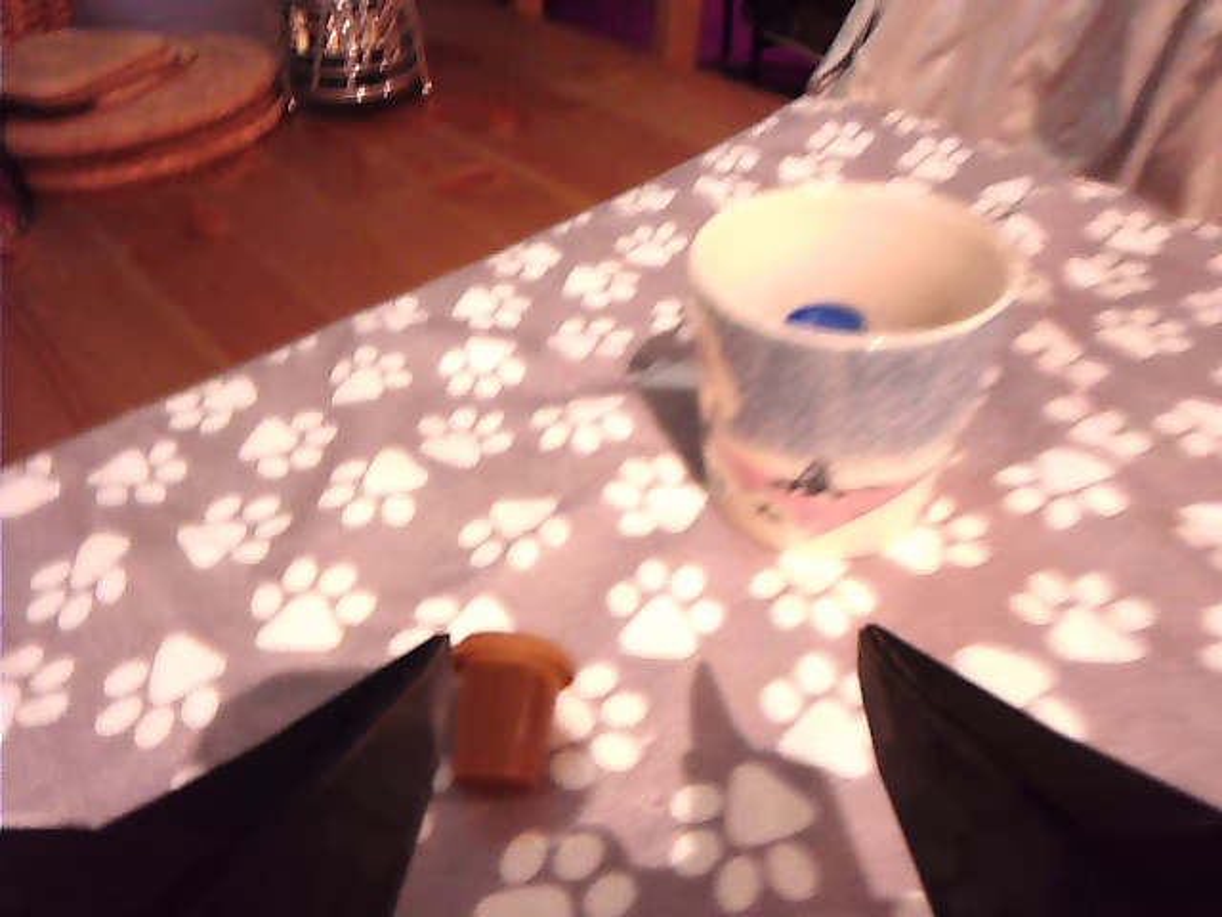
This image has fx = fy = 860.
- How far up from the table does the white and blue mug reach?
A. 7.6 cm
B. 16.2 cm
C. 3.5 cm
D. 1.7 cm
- A.
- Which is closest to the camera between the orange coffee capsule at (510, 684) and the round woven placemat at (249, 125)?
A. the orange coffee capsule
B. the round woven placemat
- A.
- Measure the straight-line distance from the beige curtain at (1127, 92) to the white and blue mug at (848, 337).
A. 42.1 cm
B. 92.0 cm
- A.
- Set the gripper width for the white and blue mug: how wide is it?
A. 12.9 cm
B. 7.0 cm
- B.
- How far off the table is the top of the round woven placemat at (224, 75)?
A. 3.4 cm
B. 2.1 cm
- A.
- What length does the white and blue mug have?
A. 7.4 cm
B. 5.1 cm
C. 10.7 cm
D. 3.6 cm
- C.
